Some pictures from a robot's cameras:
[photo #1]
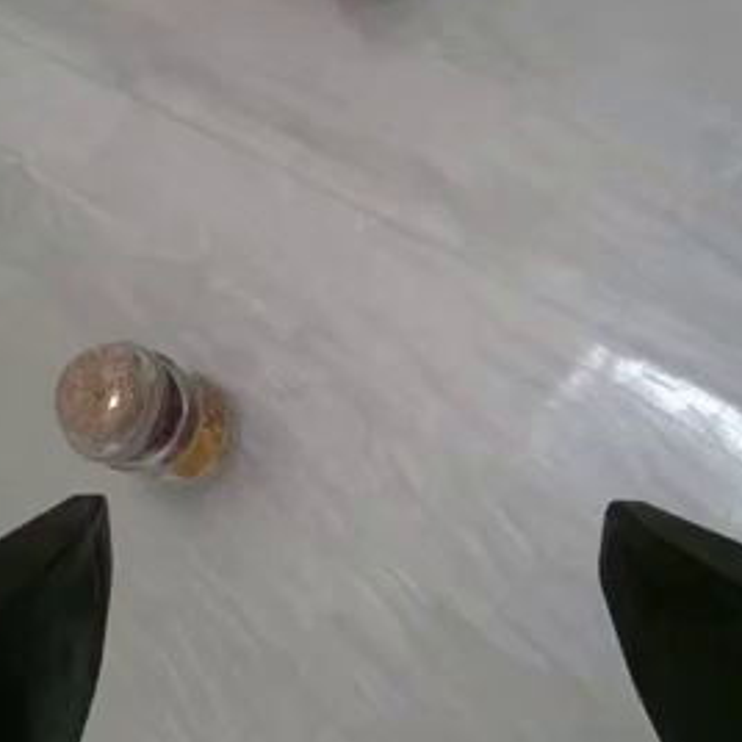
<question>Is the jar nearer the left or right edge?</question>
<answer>left</answer>
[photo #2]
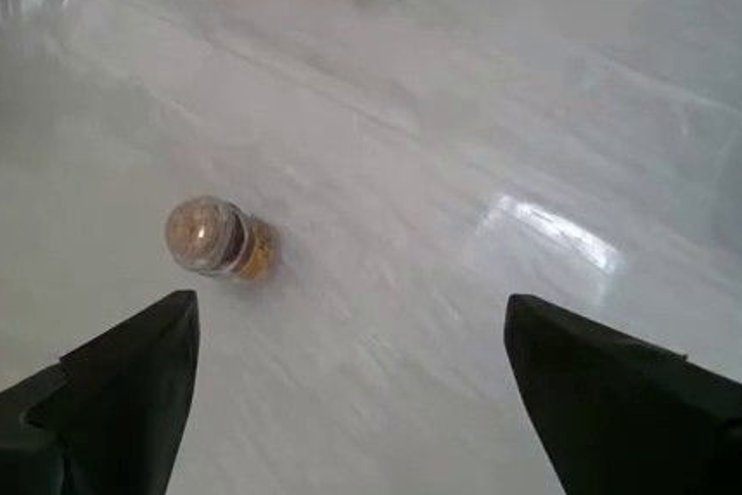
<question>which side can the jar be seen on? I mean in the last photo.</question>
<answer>left</answer>
